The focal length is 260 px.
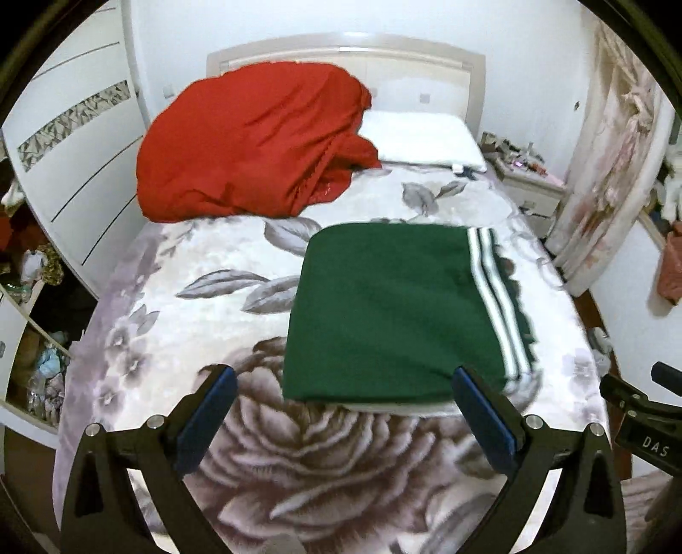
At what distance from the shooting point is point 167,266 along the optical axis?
626mm

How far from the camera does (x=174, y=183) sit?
0.683 meters

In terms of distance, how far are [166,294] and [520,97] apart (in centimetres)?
187.2

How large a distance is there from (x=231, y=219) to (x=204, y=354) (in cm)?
44.2

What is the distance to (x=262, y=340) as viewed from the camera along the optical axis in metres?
0.507

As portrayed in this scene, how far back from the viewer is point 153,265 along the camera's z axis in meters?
0.630

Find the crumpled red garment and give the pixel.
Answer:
(252,141)

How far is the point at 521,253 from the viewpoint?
702 mm

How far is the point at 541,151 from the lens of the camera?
3.836ft

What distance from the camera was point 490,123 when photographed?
3.640ft

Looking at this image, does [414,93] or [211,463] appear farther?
[414,93]

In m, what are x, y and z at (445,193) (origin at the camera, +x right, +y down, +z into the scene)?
(0.379, -0.342, 0.866)

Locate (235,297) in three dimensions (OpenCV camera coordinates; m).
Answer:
(-0.246, 0.024, 0.570)

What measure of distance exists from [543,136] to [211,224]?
1879 millimetres

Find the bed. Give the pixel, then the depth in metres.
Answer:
[179,341], 0.494 metres

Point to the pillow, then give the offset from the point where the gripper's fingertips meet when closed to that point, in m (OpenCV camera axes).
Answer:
(426,136), offset (0.377, -0.708, 0.861)

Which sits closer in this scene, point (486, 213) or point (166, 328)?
point (166, 328)

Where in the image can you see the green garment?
(383, 315)

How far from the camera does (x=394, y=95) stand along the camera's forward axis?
3.370 feet

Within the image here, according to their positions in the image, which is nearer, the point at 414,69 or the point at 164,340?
the point at 164,340

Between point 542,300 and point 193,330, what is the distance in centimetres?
91.5
